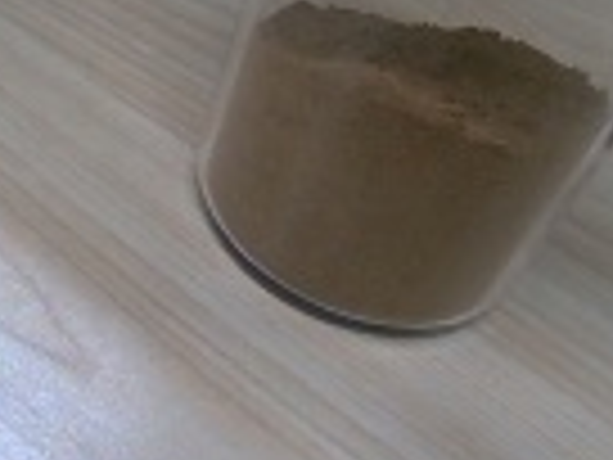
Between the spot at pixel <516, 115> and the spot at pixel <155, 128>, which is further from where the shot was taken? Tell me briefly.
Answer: The spot at pixel <155, 128>, I'd say.
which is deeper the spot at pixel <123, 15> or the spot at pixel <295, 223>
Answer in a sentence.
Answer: My answer is the spot at pixel <123, 15>.
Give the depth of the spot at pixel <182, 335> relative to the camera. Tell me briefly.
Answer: Roughly 14.2 centimetres.
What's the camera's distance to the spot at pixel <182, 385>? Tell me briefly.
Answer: Depth: 13.6 centimetres.
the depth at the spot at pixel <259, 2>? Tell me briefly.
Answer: About 14.2 centimetres.
